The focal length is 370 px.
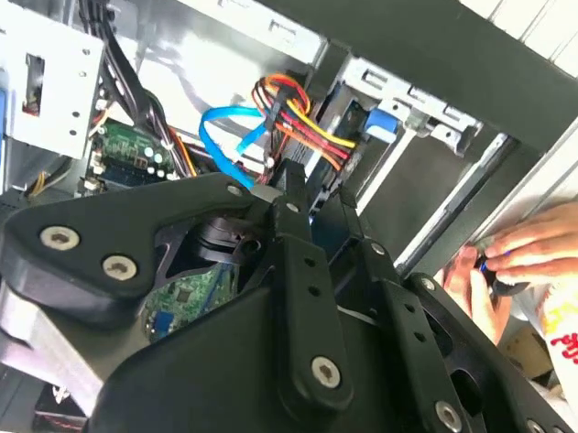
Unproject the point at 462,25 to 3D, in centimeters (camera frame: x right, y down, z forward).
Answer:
(7.4, -8.2, 15.3)

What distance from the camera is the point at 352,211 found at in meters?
0.14

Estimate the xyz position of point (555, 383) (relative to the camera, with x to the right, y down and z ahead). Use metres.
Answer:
(1.309, 0.819, 1.769)

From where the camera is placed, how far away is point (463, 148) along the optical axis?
0.20m

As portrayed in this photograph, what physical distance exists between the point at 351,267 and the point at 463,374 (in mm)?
43

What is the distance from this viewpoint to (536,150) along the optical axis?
7.43 inches

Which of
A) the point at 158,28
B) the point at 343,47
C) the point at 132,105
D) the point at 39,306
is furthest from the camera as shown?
the point at 158,28

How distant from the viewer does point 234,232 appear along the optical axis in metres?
0.11

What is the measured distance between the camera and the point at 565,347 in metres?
0.65

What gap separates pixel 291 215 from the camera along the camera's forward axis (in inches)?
4.42

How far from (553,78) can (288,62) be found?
0.677ft

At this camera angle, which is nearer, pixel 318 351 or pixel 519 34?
pixel 318 351

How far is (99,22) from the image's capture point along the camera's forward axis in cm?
17.2

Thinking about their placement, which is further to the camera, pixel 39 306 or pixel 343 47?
pixel 343 47

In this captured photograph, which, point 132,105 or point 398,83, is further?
point 132,105

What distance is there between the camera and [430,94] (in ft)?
0.56

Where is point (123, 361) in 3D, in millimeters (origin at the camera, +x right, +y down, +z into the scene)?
(-27, 23, 58)

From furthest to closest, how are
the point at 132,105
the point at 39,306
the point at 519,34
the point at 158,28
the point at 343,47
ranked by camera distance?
1. the point at 519,34
2. the point at 158,28
3. the point at 132,105
4. the point at 343,47
5. the point at 39,306

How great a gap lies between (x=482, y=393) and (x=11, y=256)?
10.5 centimetres

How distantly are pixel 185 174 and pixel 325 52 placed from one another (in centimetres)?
17.7

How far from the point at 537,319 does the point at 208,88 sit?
77.0 cm

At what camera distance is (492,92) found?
170mm
